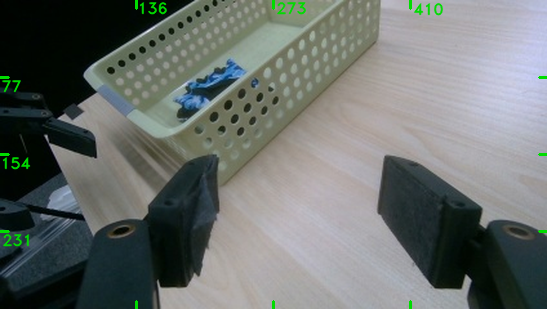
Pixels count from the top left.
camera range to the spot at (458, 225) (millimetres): 68
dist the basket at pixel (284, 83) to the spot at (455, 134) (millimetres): 149
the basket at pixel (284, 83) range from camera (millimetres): 254
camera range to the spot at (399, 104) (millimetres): 265
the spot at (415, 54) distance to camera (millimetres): 304
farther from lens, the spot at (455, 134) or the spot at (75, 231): spot at (75, 231)
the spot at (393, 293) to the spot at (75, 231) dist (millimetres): 1548
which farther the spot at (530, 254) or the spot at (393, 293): spot at (393, 293)
